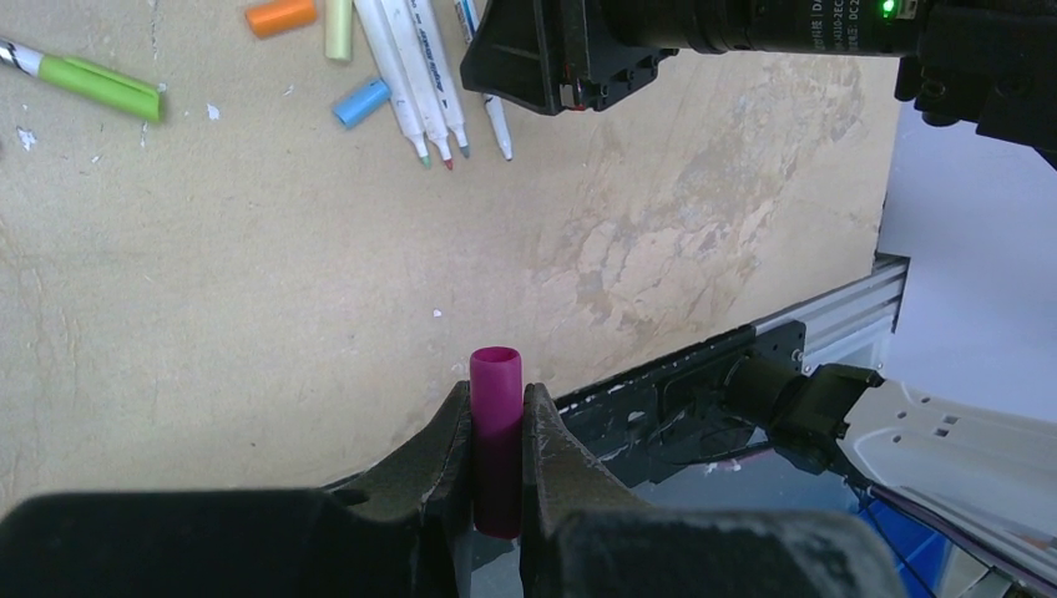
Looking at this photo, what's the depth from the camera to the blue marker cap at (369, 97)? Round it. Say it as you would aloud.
twenty-eight centimetres
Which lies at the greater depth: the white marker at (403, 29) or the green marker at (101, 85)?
the white marker
